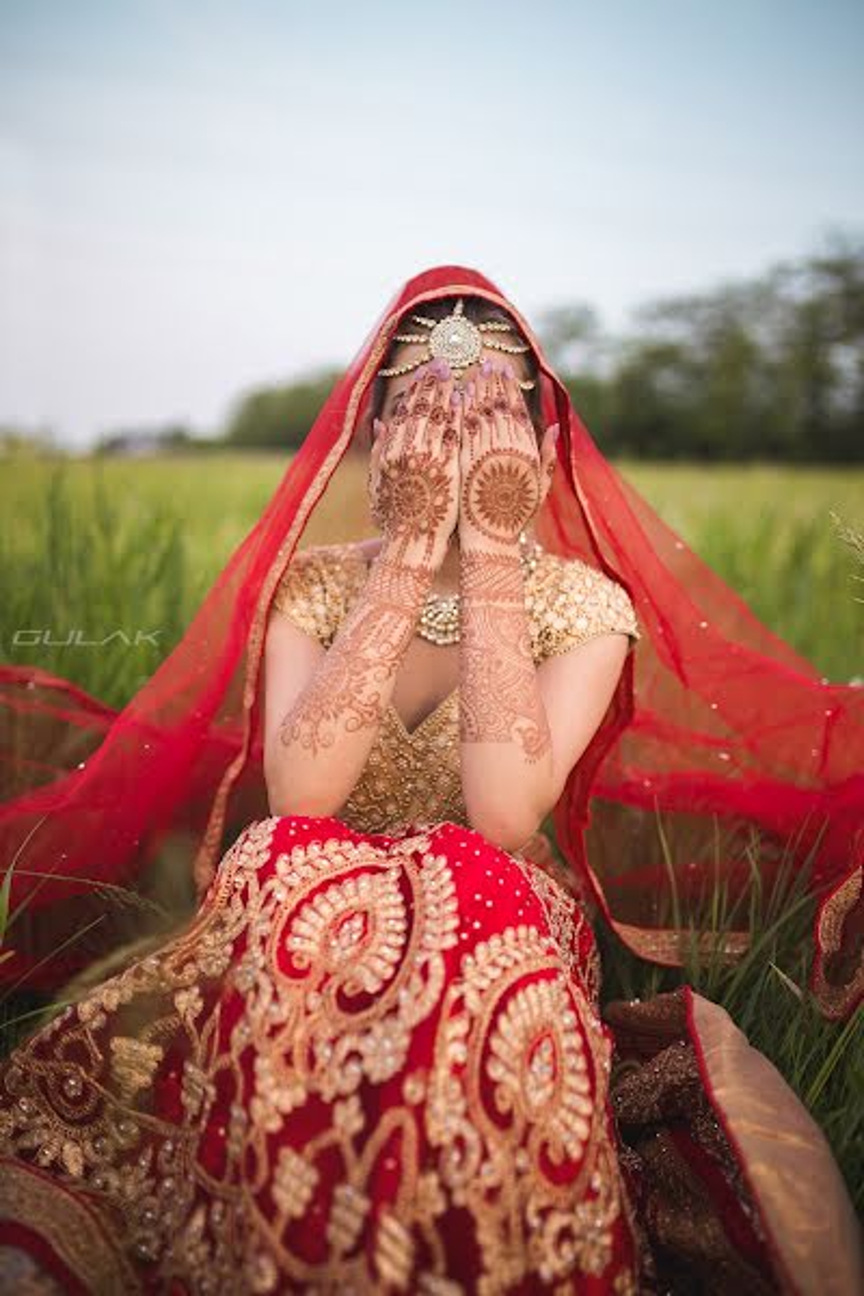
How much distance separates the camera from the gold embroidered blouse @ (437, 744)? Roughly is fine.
1.6 meters
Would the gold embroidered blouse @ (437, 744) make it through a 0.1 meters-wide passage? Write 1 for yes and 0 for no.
0
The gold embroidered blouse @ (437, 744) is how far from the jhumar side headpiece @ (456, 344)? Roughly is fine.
0.4 meters
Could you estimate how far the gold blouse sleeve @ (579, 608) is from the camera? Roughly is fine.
1.6 meters
